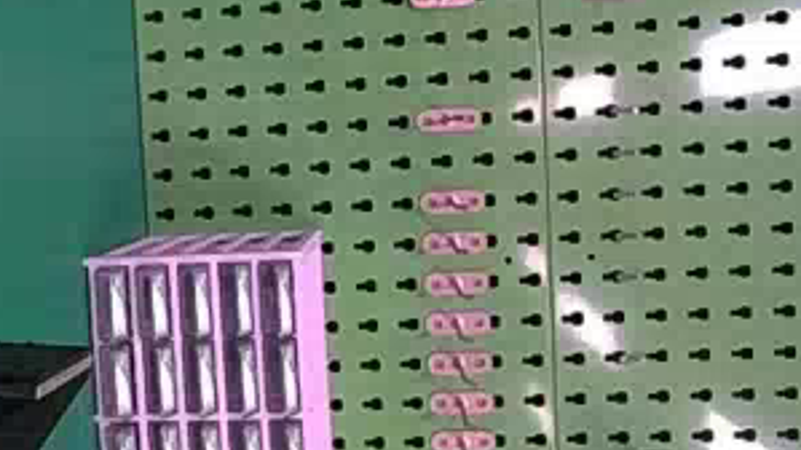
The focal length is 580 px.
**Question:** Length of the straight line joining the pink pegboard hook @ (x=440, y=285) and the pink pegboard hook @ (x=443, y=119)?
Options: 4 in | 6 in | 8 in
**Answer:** 8 in

